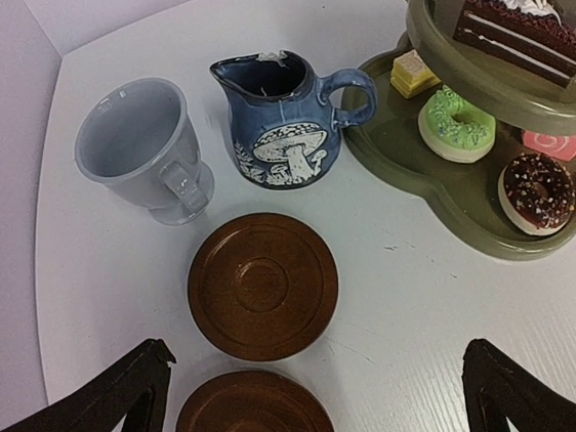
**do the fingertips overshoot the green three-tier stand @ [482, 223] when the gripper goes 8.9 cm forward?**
Nope.

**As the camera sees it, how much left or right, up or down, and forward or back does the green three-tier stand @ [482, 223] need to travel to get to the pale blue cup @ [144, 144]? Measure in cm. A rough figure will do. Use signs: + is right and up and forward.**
[-26, +6, +0]

